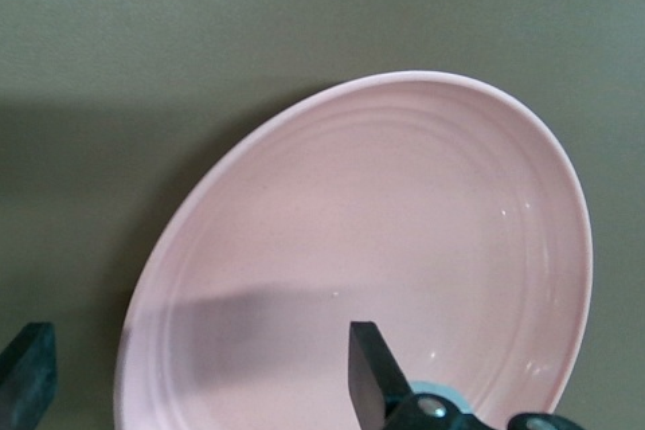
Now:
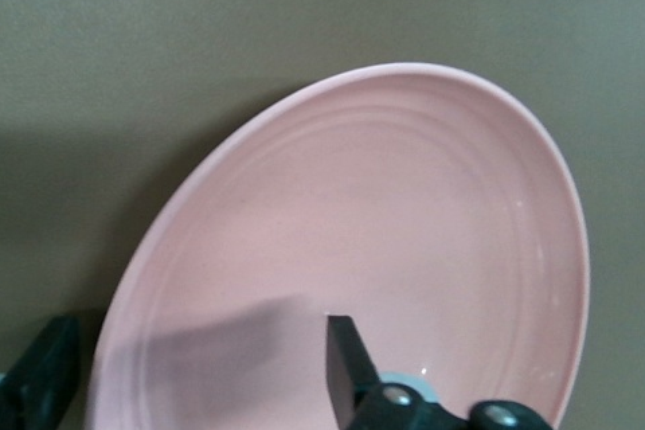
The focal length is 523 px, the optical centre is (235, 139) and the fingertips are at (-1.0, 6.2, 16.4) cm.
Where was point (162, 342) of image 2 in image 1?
[186, 306]
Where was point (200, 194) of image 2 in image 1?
[226, 179]
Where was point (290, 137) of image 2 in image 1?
[312, 132]
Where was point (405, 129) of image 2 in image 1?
[421, 130]
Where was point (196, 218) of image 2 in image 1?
[222, 200]
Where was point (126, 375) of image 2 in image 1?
[153, 333]
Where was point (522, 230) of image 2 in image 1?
[529, 231]
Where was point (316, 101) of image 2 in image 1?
[337, 102]
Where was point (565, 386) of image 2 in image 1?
[560, 380]
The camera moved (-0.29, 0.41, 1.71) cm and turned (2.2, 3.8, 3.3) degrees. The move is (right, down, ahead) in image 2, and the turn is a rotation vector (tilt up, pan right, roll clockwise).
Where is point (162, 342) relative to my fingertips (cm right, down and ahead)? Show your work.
Match in image 1: (186, 306)
Lens distortion: small
Without the rotation = (186, 306) rotated by (-2.2, -3.8, -3.3) degrees = (160, 333)
Shift in y = 333 - 342 = -9 px, too small to triangulate
Depth by eye ~ 15.9 cm
Right of the camera = (x - centre x) * depth / focal length = (162 - 235) * 15.9 / 523 = -2.2 cm
Down from the camera = (y - centre y) * depth / focal length = (342 - 139) * 15.9 / 523 = 6.2 cm
From the fingertips = (right, down, depth) - fingertips = (-2.2, 6.2, 15.9) - (-1.0, 6.2, 16.4) = (-1.2, 0.0, -0.5) cm
Between the fingers? yes
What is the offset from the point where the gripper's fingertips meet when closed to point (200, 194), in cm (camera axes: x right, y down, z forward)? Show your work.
Match in image 1: (226, 179)
Lens distortion: small
Without the rotation = (226, 179) rotated by (-2.2, -3.8, -3.3) degrees = (194, 201)
Shift in y = 201 - 194 = 7 px, too small to triangulate
Depth by eye ~ 14.6 cm
Right of the camera = (x - centre x) * depth / focal length = (200 - 235) * 14.6 / 523 = -1.0 cm
Down from the camera = (y - centre y) * depth / focal length = (194 - 139) * 14.6 / 523 = 1.5 cm
From the fingertips = (right, down, depth) - fingertips = (-1.0, 1.5, 14.6) - (-1.0, 6.2, 16.4) = (0.0, -4.7, -1.8) cm
Between the fingers? no
